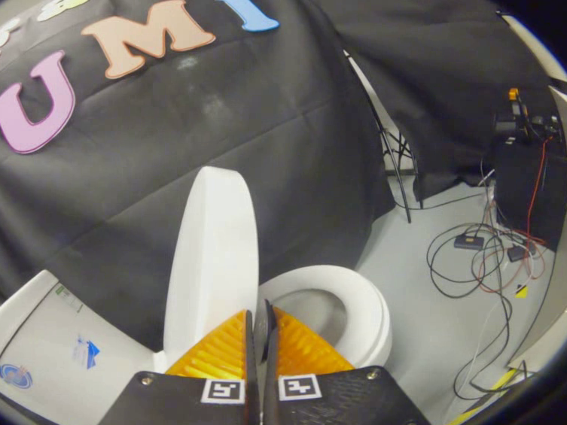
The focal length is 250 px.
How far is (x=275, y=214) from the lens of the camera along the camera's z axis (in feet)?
2.468

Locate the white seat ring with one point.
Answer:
(370, 307)

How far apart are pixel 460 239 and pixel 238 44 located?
113.7 centimetres

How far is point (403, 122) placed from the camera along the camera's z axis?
3.281 feet

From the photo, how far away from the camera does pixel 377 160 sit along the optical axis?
3.368 feet

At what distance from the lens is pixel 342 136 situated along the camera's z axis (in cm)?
82.5

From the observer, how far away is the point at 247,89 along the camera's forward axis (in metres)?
0.667

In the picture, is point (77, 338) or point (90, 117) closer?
point (77, 338)

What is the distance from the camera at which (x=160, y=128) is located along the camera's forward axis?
0.575 m

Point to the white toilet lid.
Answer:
(211, 246)

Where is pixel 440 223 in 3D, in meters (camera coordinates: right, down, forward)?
(0.707, 0.051, 0.943)

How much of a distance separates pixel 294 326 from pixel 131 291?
0.691 metres

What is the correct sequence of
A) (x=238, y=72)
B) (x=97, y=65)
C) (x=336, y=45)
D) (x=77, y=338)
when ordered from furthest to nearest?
(x=336, y=45), (x=238, y=72), (x=97, y=65), (x=77, y=338)

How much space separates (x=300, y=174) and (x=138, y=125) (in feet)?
1.670

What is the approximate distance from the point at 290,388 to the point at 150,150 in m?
0.673

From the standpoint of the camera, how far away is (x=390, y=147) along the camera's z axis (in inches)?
43.13

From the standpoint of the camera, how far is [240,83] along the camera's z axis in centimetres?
65.6

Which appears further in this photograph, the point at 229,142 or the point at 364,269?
the point at 364,269

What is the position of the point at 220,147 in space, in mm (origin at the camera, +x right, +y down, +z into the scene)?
(-173, -212, 654)

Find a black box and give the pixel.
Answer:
[520,179]
